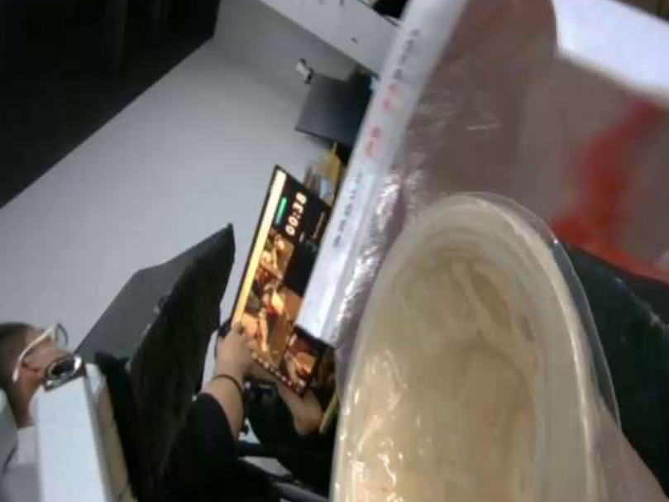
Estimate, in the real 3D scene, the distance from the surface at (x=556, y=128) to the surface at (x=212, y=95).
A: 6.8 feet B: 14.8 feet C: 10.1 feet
B

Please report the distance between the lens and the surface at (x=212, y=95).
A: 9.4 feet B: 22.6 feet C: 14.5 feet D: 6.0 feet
C

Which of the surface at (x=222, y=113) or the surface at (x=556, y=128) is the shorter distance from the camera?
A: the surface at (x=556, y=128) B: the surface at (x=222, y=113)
A

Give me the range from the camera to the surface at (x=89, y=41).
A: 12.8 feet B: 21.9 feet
A

